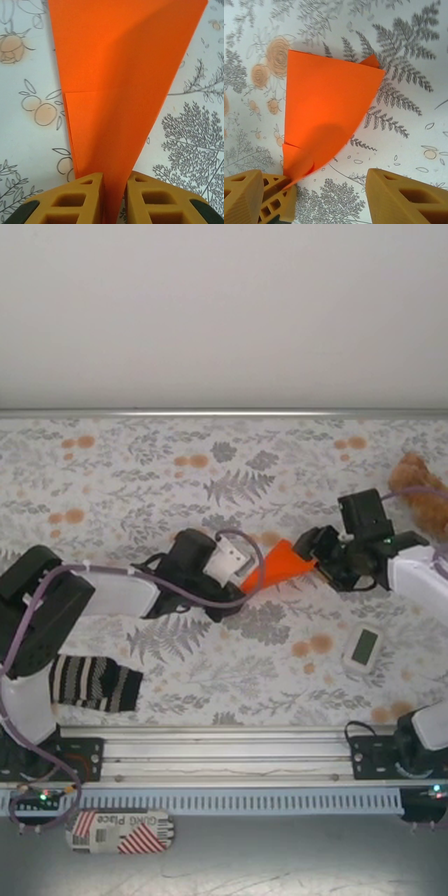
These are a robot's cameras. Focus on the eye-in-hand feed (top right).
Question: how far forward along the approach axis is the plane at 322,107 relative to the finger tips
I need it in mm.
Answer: 82 millimeters

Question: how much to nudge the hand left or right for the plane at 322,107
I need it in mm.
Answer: Right by 8 millimeters

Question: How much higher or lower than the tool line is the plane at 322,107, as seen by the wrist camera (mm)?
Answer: Up by 2 millimeters

